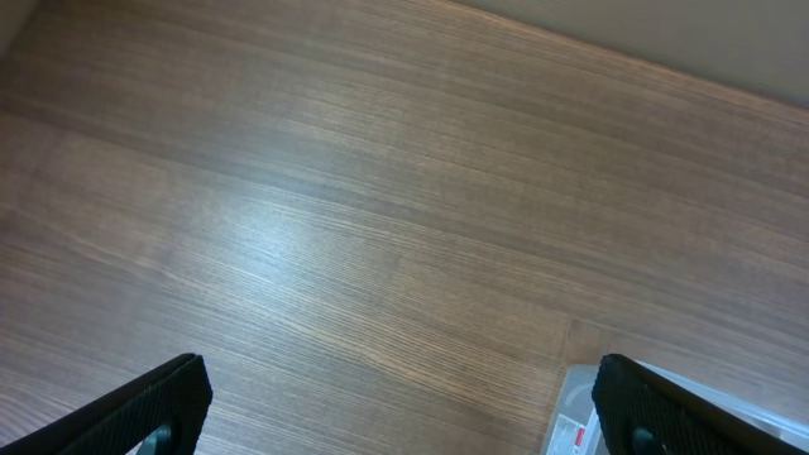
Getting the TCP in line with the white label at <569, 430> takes 14 centimetres to the right and 23 centimetres down.
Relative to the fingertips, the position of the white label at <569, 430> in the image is lower.
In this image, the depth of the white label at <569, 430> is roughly 34 centimetres.
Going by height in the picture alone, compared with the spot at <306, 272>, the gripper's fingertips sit lower.
